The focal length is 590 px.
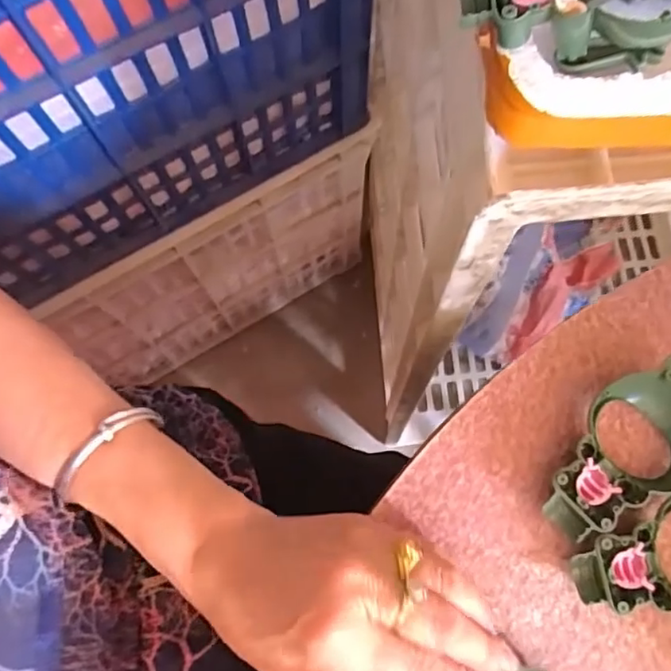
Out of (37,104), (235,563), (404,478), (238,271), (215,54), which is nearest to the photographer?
(235,563)

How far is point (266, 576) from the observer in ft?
0.838

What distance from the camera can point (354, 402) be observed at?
1029 millimetres

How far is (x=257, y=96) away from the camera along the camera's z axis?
0.581 metres

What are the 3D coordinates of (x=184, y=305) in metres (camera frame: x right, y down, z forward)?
(-0.227, -0.044, 0.902)

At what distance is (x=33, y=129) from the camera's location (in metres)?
0.485

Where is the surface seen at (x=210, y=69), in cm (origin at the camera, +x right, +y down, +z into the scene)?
(-10.7, -23.0, 52.6)

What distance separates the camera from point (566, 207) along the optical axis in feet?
0.791

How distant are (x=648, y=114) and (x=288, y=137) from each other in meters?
0.523

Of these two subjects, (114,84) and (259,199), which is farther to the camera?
(259,199)

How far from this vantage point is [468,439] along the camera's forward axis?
30.4 cm

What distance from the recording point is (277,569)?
0.839ft

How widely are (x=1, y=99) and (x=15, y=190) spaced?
0.099 m

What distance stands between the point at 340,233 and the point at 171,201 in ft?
1.201

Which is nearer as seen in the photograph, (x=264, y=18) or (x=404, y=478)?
(x=404, y=478)

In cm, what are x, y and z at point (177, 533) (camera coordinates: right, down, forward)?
(-7.3, 9.2, 27.3)

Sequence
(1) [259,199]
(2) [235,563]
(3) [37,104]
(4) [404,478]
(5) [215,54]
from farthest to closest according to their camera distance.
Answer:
(1) [259,199], (5) [215,54], (3) [37,104], (4) [404,478], (2) [235,563]

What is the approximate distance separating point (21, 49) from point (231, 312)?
2.025 ft

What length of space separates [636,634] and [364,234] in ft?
2.891

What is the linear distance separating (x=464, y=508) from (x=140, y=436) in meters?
0.169

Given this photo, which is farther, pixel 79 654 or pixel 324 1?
pixel 324 1

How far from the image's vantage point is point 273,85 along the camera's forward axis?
58.2 centimetres

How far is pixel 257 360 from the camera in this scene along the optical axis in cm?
109.0
